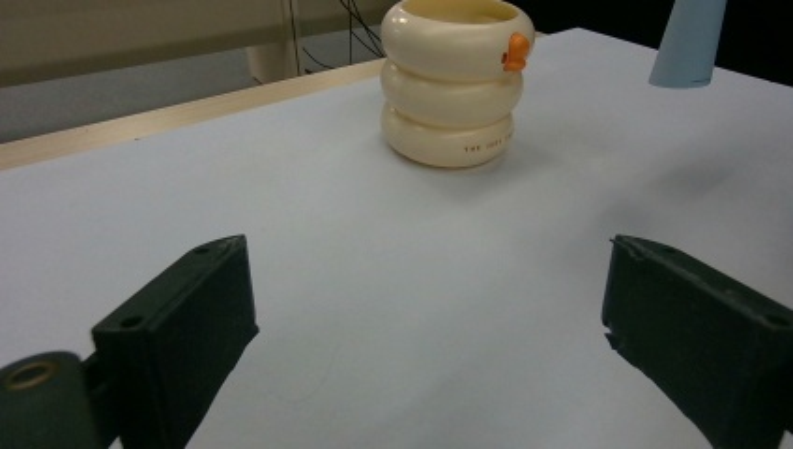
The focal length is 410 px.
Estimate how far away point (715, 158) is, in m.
0.336
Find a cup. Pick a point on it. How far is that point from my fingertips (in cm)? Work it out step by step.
Where the fingertips would meet: pixel (430, 251), depth ~ 11.4 cm
Cup: pixel (455, 85), depth ~ 26.6 cm
Forward = object depth - fingertip depth = 26.6 - 11.4 = 15.2 cm
Right of the fingertips ~ 2.9 cm
Down from the fingertips ~ -9.9 cm
Distance = sqrt(forward**2 + right**2 + down**2) = sqrt(15.2**2 + 2.9**2 + (-9.9)**2) = 18.4 cm
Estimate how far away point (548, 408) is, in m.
0.173
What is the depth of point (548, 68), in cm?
48.2
